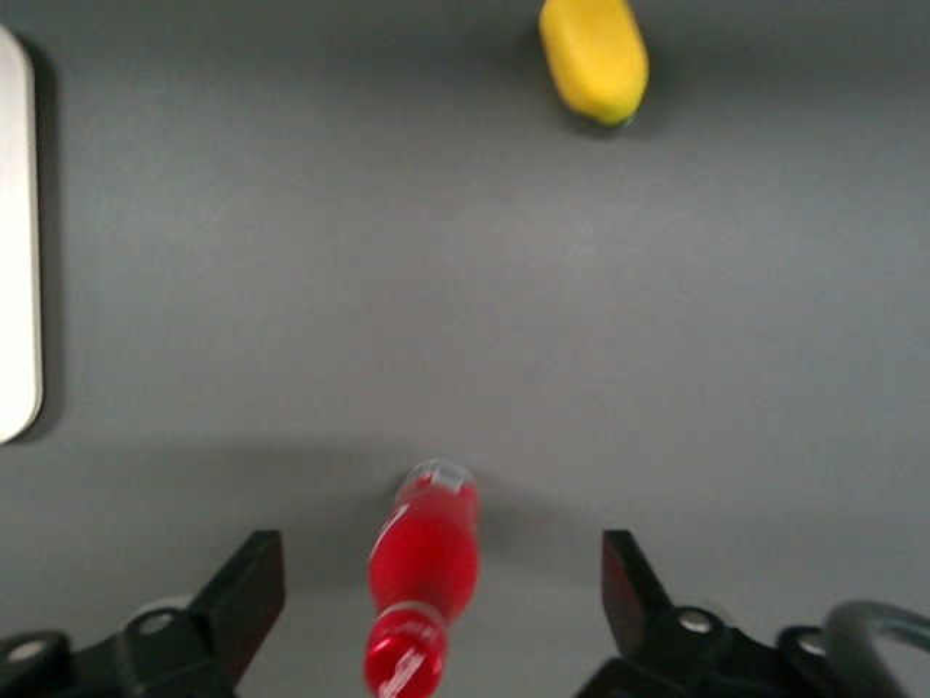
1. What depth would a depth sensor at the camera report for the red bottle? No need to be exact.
24 centimetres
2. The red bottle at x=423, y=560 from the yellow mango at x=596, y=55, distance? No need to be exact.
28 centimetres
